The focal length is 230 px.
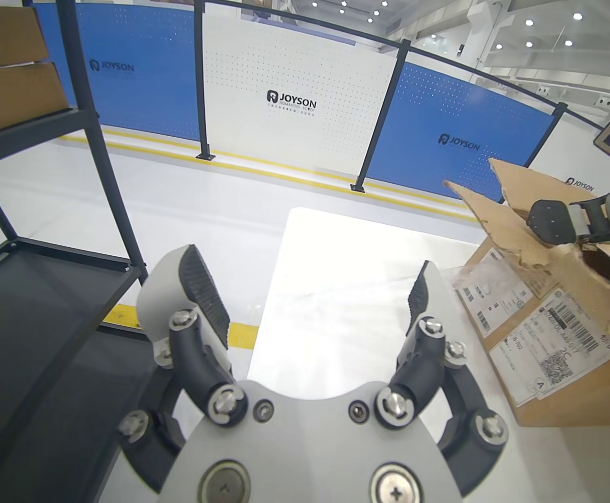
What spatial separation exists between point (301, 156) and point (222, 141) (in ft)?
2.449

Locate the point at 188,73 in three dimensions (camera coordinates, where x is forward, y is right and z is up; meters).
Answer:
(1.728, -0.977, 1.427)

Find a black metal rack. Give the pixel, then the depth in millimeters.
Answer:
(95, 143), 352 millimeters

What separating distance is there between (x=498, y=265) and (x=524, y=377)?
150mm

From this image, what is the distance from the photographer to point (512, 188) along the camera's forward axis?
13.40 inches

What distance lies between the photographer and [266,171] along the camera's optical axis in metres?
2.079

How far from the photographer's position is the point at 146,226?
48.20 inches

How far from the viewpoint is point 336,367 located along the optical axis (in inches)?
10.17

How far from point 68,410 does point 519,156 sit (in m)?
3.281

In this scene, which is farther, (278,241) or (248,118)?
(248,118)

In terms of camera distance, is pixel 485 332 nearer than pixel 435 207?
Yes

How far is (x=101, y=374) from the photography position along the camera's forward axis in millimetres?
636

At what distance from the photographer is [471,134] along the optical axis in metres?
1.929

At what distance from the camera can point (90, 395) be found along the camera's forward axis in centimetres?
58.8

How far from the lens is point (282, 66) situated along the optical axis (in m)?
1.692

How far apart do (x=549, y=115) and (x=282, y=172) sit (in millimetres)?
2412

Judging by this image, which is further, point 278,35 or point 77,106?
point 278,35

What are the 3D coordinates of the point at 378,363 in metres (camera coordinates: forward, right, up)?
(0.273, 0.083, -0.136)
